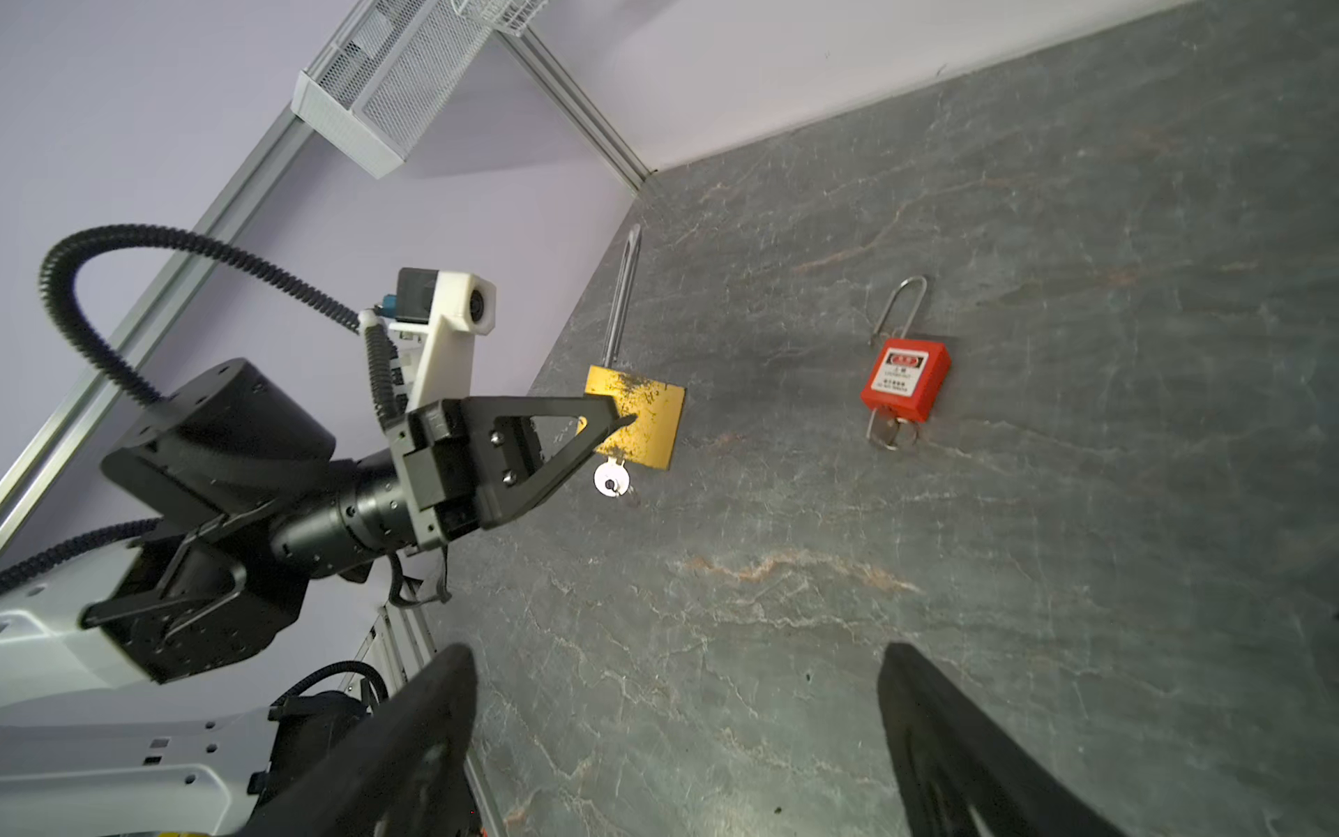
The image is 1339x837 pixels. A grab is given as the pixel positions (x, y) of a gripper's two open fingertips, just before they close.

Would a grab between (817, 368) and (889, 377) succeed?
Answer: No

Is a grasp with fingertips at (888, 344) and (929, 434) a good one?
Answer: Yes

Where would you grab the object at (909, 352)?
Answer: [[863, 368], [966, 410]]

